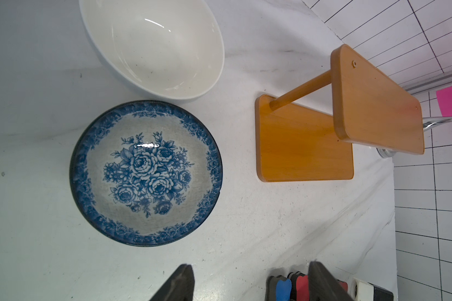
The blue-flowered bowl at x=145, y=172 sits twenty centimetres from the camera.
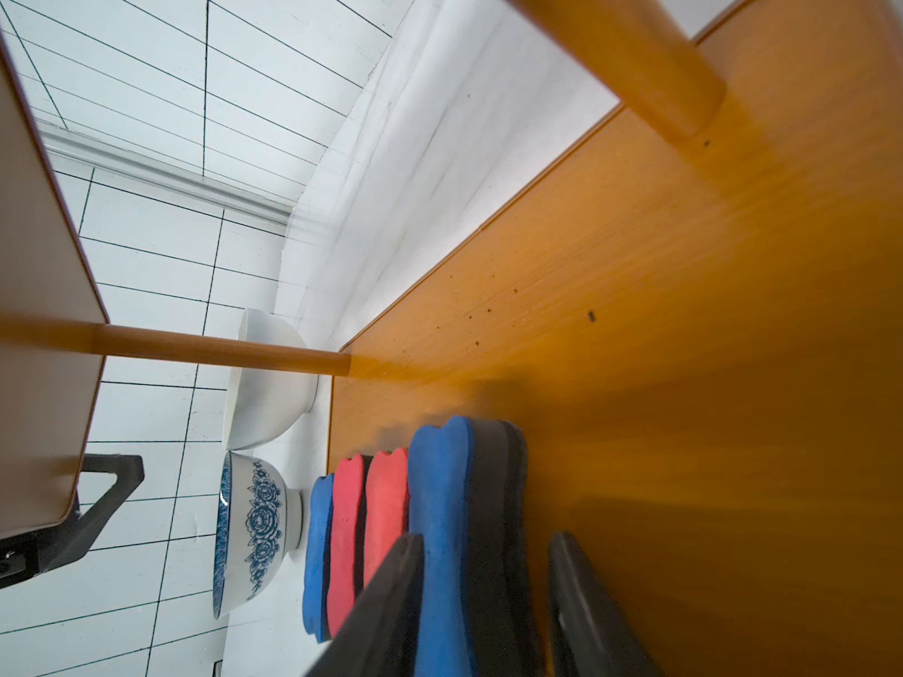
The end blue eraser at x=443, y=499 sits eleven centimetres from the camera.
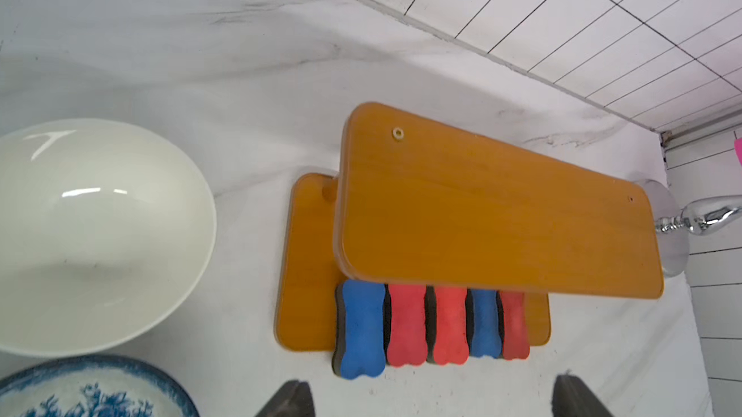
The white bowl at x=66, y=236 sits twenty-four centimetres from the camera.
